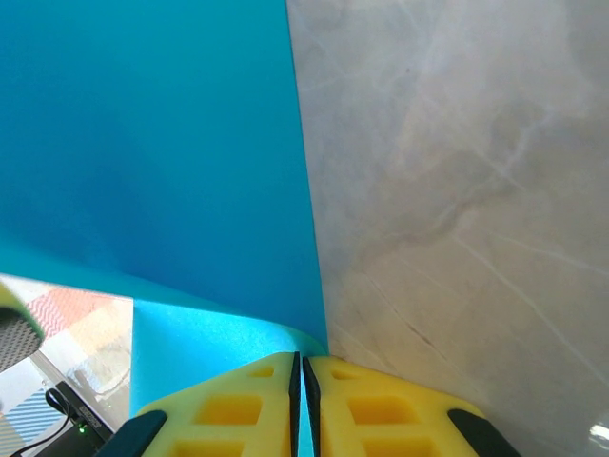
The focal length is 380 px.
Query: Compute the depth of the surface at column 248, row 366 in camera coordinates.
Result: ~8.0 centimetres
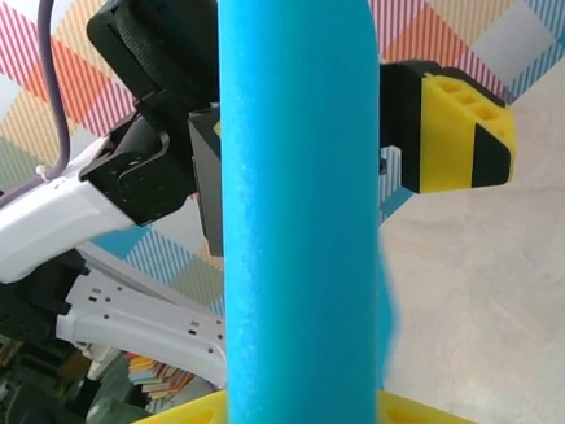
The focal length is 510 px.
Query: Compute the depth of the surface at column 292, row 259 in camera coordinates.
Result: ~6.3 centimetres
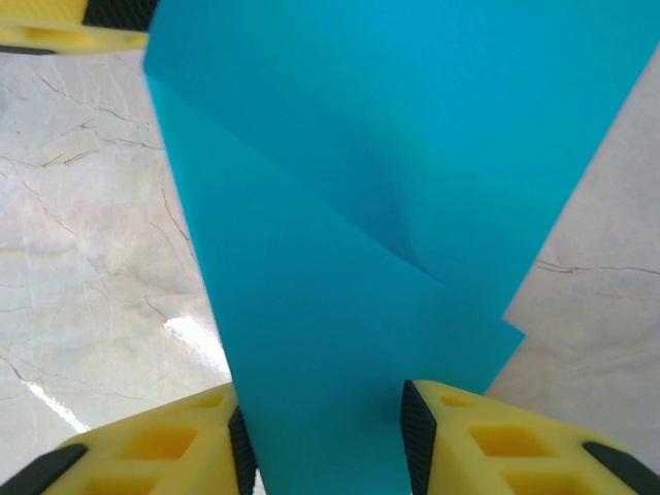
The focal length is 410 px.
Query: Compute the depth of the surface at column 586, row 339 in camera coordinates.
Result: ~8.6 centimetres
